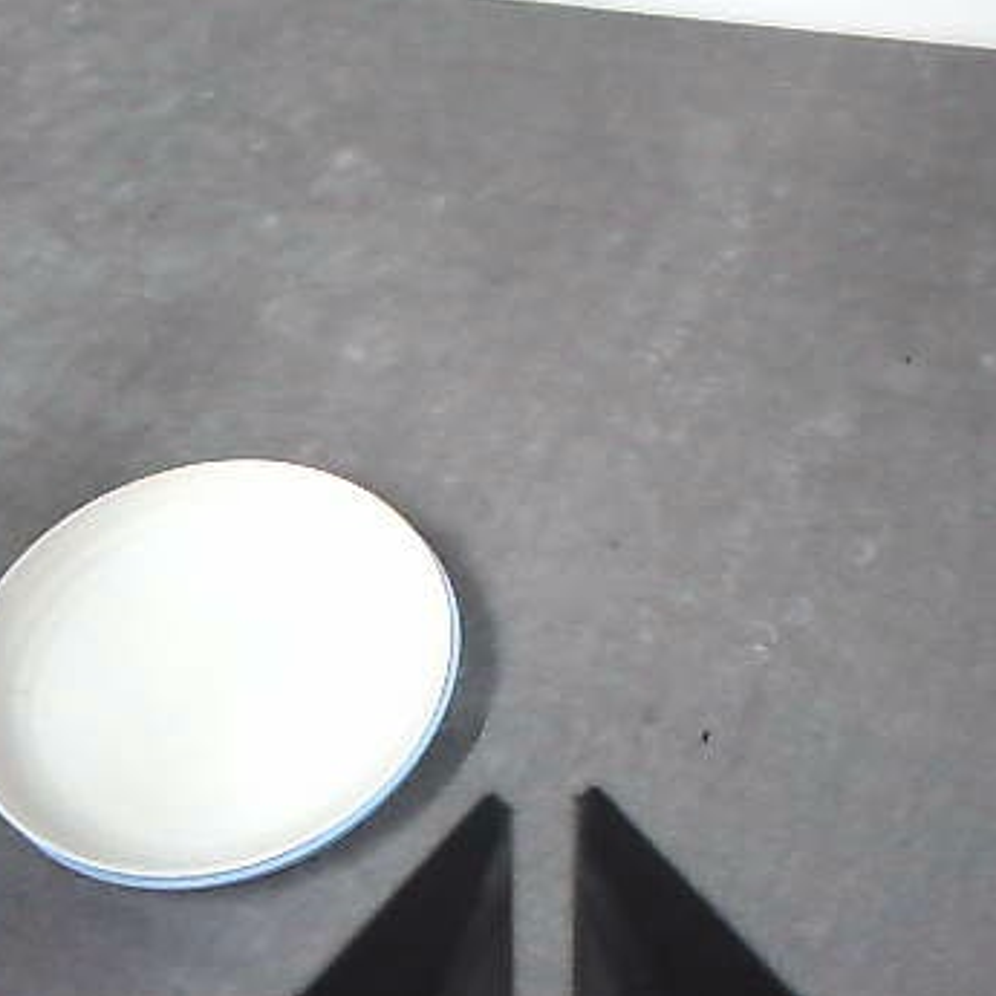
width of the white plate in scene - 7.8 inches
